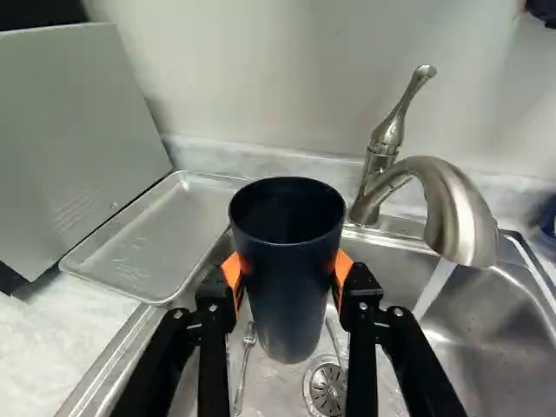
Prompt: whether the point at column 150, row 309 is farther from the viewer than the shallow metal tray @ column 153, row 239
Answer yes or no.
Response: No

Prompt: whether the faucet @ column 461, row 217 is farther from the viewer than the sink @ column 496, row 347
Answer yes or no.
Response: No

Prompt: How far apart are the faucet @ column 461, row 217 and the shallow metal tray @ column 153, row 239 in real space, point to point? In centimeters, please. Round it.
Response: 47 cm

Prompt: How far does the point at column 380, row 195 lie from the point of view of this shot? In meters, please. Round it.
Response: 0.33 m

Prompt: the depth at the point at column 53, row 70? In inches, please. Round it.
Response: 11 in

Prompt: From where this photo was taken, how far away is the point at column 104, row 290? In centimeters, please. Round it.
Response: 33 cm

